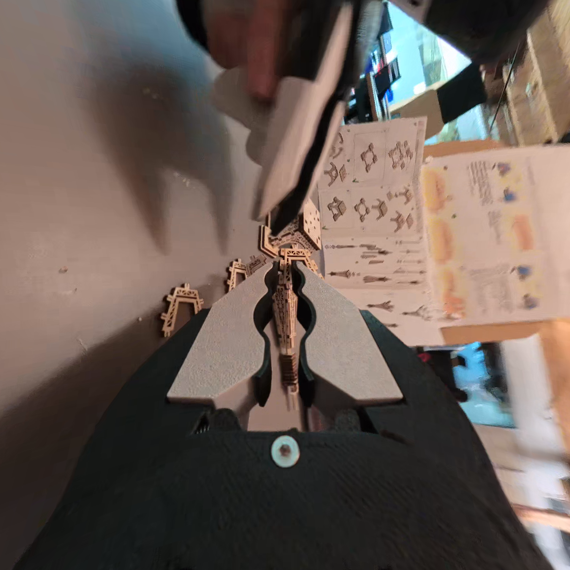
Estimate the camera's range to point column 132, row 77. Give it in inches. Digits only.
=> 5.4
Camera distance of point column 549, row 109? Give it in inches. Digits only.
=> 159.8
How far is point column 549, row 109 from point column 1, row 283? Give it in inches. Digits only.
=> 266.0
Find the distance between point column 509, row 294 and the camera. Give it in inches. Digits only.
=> 15.0
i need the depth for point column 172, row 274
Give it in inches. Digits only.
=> 5.5
